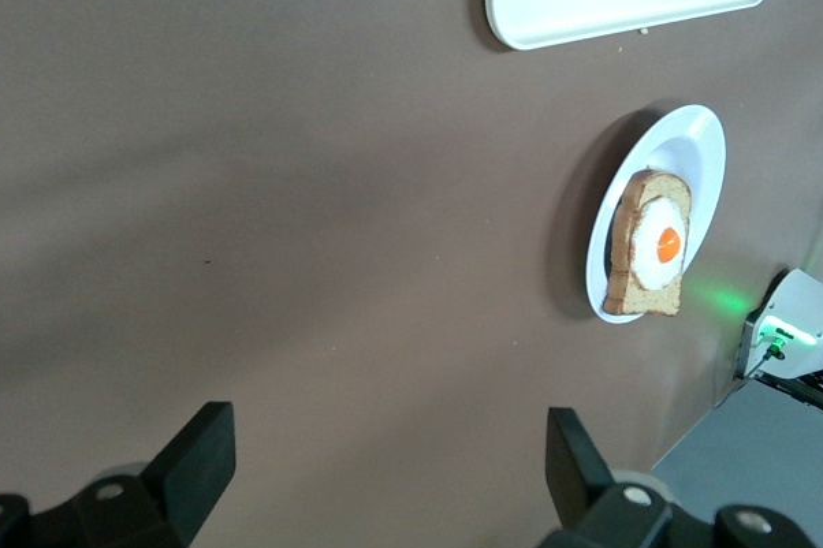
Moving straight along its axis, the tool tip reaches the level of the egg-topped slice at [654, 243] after 33 centimeters.
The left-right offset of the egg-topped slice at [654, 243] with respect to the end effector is 22 centimeters right.
